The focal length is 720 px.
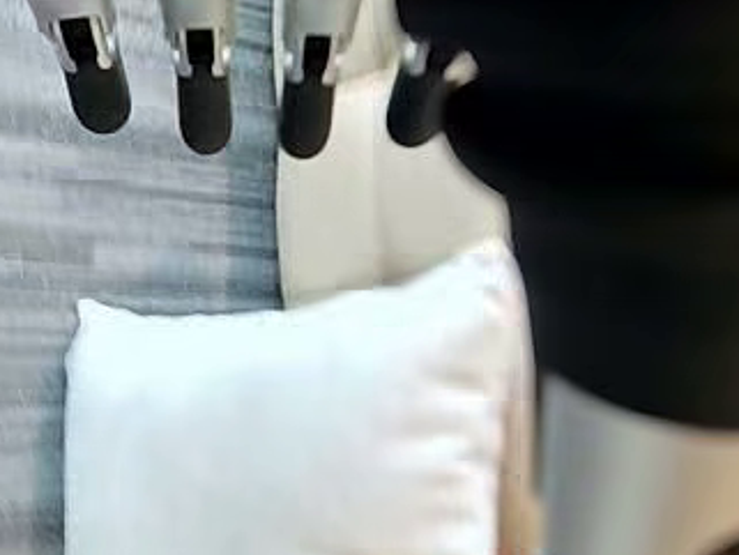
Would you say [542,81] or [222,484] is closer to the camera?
[542,81]

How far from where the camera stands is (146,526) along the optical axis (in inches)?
20.96

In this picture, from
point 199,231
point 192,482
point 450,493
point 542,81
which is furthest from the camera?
point 199,231

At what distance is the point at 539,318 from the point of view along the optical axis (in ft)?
0.214

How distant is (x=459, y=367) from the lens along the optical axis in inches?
14.97

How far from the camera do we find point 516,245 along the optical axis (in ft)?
0.214

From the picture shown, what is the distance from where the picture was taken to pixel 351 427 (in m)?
0.403

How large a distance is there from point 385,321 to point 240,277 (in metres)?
0.337

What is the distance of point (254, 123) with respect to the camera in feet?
2.425

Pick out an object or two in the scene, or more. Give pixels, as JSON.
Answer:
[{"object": "white cushion", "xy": [275, 551]}]

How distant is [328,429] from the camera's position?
41.3cm

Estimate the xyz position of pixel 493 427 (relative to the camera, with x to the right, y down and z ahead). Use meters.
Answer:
(0.063, 0.077, 0.377)

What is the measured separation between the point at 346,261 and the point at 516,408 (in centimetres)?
30.1

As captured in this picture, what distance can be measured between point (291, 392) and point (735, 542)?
37.9 cm

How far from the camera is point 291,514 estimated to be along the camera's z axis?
1.388ft

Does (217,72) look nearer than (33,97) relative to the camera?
Yes

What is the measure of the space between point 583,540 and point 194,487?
457mm

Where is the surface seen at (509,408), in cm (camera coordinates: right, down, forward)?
(7.2, 6.8, 38.1)
